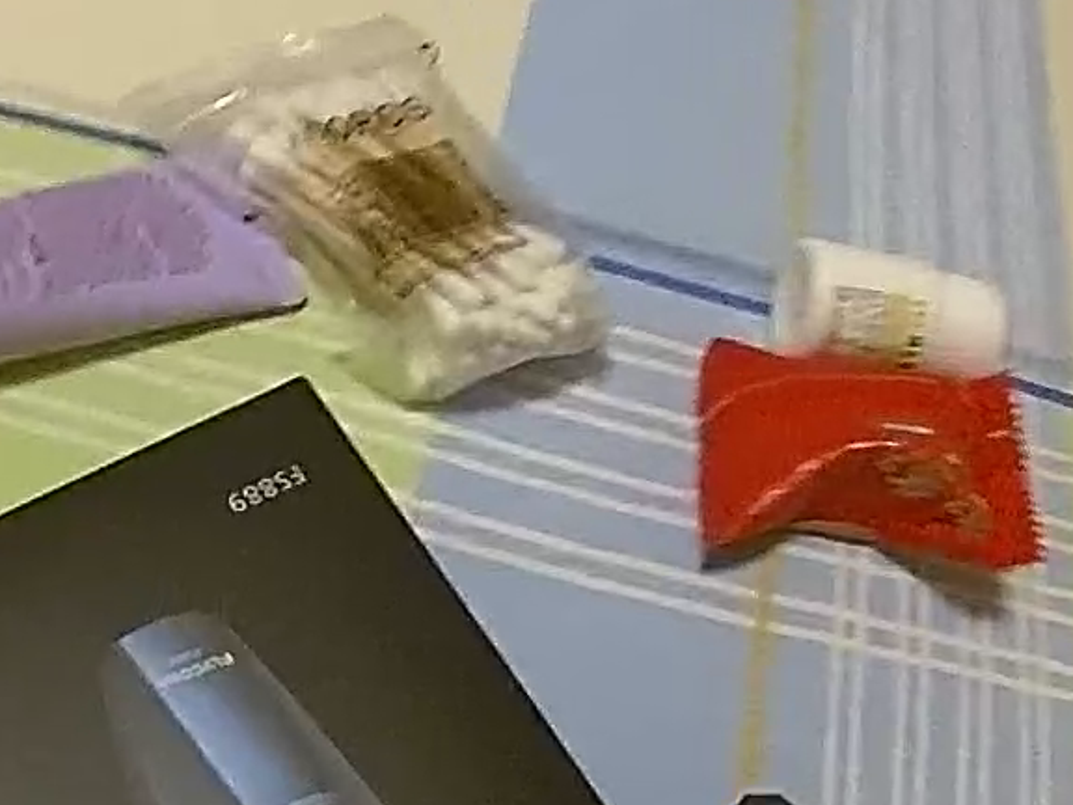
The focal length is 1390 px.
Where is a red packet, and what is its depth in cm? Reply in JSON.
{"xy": [807, 442], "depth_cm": 25.3}
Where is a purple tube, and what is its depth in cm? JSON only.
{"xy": [146, 248], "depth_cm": 26.8}
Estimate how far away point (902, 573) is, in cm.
26.7
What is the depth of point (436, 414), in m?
0.272
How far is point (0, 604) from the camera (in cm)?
19.5
